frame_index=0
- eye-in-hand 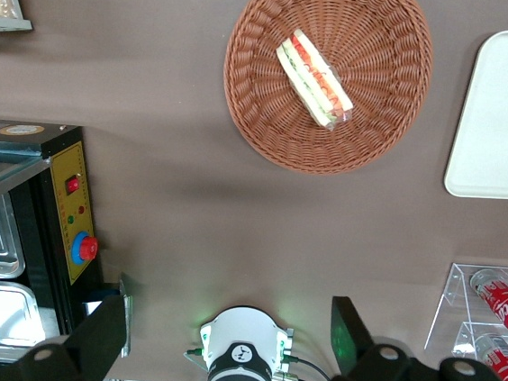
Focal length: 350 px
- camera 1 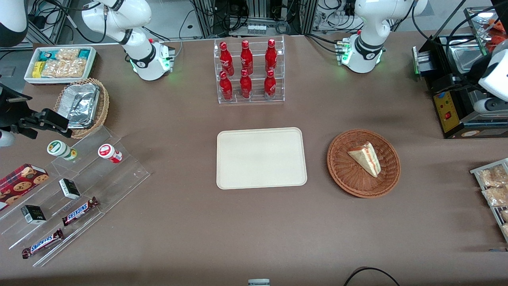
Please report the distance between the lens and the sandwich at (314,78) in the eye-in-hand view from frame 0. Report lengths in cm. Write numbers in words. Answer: Forty-six centimetres
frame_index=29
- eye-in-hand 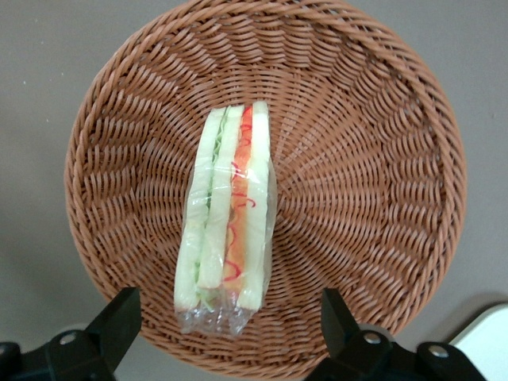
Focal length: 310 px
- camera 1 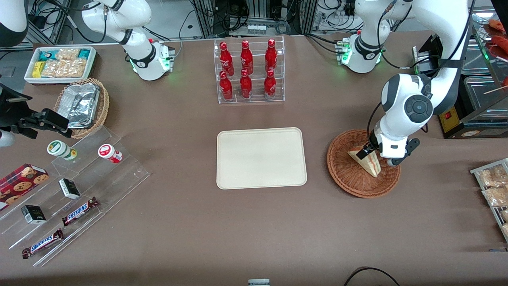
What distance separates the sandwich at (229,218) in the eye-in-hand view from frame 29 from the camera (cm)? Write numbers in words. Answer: Eighteen centimetres
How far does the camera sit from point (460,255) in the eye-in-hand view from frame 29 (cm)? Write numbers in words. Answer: Twenty-eight centimetres
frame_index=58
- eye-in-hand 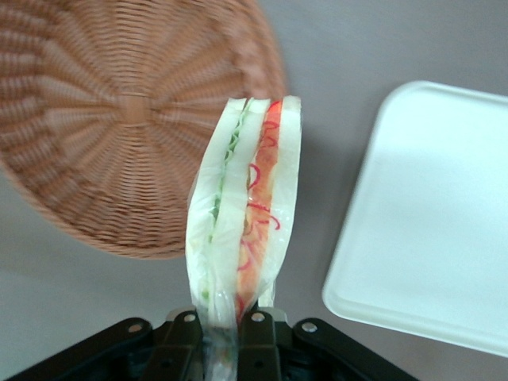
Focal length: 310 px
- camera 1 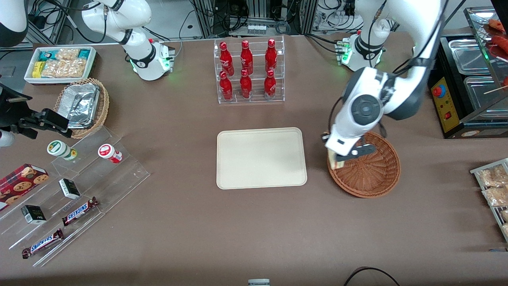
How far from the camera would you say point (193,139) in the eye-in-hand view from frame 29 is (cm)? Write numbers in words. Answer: Twenty-six centimetres
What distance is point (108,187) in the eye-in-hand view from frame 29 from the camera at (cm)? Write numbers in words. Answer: Twenty-six centimetres
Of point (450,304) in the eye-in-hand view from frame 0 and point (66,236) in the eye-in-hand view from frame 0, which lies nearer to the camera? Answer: Point (66,236) in the eye-in-hand view from frame 0
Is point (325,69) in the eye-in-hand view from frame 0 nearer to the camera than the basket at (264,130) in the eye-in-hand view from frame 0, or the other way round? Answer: Point (325,69) in the eye-in-hand view from frame 0
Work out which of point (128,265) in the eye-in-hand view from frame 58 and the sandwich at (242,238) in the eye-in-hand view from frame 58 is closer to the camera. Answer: The sandwich at (242,238) in the eye-in-hand view from frame 58
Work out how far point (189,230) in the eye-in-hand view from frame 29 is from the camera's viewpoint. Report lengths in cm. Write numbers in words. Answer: Eighteen centimetres
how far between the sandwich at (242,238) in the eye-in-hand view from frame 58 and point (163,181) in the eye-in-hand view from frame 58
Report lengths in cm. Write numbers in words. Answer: Twenty-two centimetres
